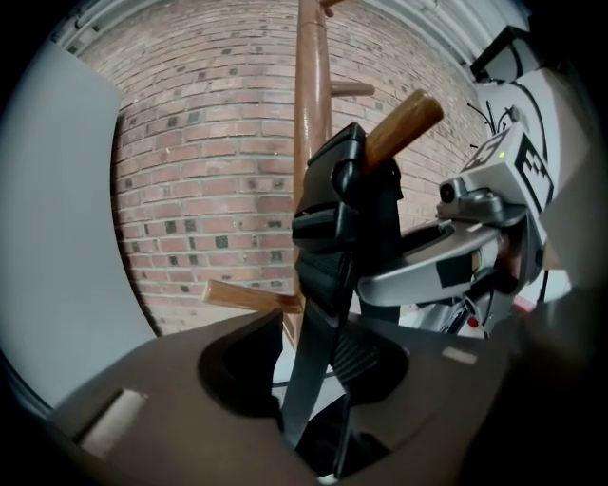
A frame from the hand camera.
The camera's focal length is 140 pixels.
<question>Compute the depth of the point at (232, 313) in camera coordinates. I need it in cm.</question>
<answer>~51.0 cm.</answer>
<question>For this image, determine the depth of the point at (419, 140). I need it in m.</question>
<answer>~0.459 m.</answer>
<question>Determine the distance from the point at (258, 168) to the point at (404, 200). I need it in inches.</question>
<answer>~22.9 in.</answer>
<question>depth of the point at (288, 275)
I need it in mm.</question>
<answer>~510 mm.</answer>
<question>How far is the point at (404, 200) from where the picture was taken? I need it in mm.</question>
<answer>~524 mm.</answer>
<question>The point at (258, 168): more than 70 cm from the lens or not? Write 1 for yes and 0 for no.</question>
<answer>0</answer>
